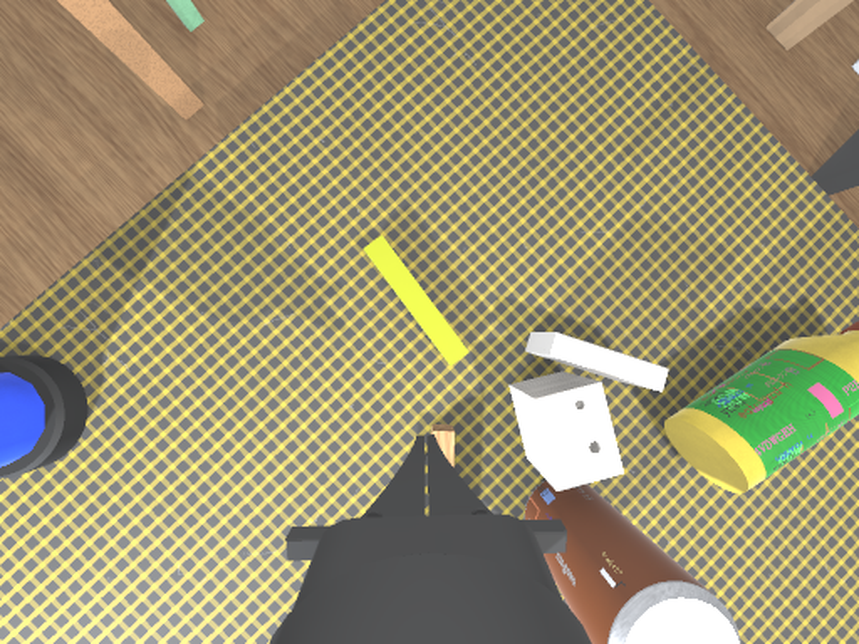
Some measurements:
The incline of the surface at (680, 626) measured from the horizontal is 0 deg.
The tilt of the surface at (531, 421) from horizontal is 90 deg.
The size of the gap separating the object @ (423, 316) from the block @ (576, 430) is 0.046 meters.
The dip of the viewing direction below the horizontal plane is 87 deg.
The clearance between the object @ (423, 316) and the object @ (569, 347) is 0.050 meters.
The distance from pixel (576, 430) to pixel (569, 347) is 0.055 meters.
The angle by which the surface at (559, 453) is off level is 1 deg.
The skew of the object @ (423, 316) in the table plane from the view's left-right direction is 53 deg.
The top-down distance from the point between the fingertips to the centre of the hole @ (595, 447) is 0.117 meters.
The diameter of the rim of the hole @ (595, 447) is 0.008 meters.
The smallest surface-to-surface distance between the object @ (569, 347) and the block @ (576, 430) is 0.007 meters.
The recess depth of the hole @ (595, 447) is 0.010 meters.
